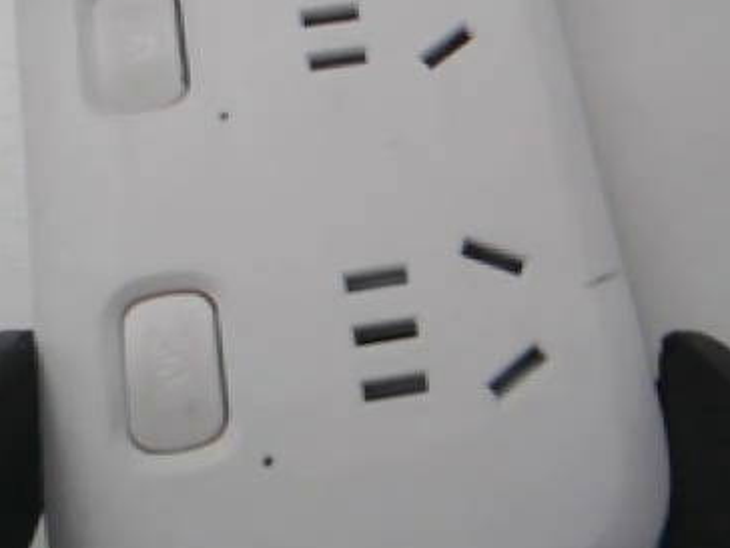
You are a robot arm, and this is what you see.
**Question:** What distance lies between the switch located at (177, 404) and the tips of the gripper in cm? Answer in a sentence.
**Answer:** Right now, the switch located at (177, 404) is 2.4 cm from the gripper tips.

